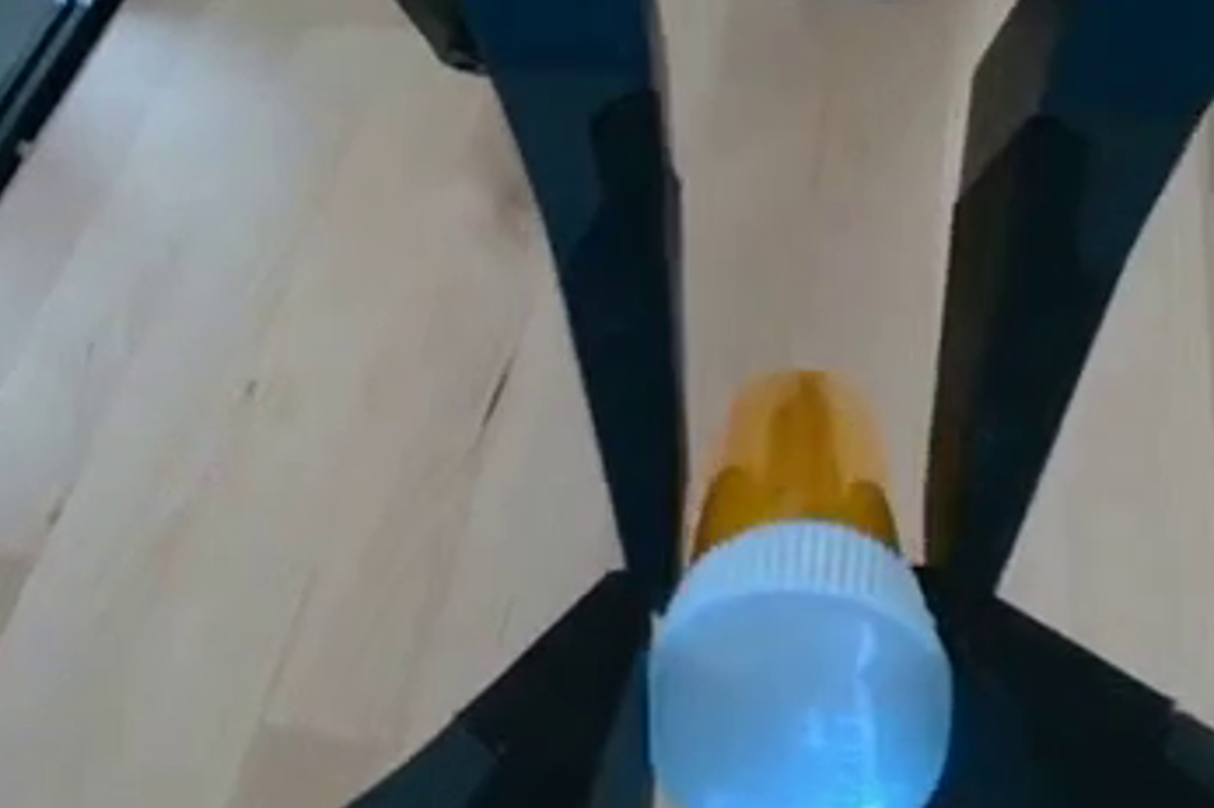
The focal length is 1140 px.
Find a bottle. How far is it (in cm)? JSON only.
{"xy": [802, 680], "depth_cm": 8.7}
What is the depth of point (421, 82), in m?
0.48
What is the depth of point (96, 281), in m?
0.44
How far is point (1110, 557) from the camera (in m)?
0.35
